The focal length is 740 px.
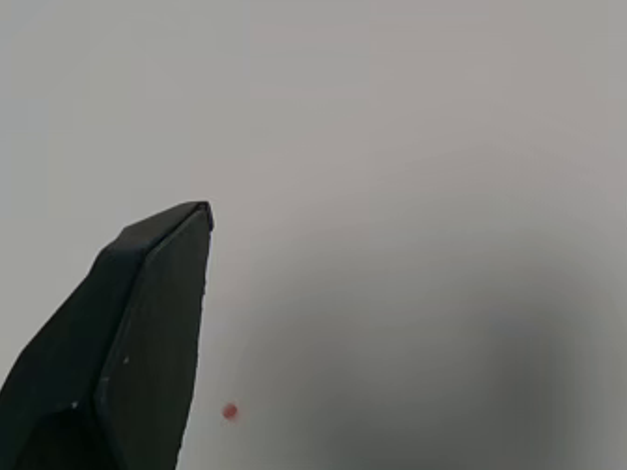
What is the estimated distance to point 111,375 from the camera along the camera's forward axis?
0.08m

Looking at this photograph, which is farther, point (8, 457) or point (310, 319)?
point (310, 319)

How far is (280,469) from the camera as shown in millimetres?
209

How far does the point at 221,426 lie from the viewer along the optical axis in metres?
0.22

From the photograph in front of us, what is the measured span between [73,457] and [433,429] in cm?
13.9

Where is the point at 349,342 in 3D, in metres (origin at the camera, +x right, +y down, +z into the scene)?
(0.011, 0.031, 0.218)

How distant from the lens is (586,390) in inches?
7.77

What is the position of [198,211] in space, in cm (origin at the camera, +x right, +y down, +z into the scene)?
(-1.8, -0.4, 12.2)

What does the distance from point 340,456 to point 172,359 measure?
0.11 m

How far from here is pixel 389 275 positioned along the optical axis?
0.22 metres

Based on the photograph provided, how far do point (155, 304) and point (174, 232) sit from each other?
0.01 metres

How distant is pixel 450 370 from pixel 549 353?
0.03 metres

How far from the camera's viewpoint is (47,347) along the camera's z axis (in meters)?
0.09

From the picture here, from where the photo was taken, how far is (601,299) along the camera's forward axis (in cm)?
20.5

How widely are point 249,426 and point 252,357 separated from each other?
2.0cm

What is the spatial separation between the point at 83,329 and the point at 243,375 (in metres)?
0.14

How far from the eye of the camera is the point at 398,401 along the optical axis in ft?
0.68

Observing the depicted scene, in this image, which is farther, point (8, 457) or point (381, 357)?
point (381, 357)

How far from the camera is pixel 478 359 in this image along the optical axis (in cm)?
20.8

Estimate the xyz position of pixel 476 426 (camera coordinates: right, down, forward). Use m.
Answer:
(0.045, 0.052, 0.201)
